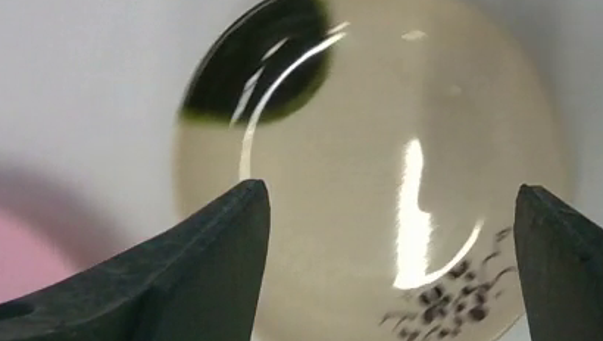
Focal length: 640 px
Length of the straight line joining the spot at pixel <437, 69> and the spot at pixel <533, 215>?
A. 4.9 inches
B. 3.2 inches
A
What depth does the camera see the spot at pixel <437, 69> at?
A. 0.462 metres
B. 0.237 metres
B
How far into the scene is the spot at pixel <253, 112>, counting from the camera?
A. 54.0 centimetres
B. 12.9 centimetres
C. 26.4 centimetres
C
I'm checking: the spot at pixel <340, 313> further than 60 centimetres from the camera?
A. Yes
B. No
B
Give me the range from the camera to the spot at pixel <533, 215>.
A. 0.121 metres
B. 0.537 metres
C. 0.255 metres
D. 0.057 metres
A
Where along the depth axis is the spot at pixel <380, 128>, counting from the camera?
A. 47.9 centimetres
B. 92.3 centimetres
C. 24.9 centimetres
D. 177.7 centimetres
C
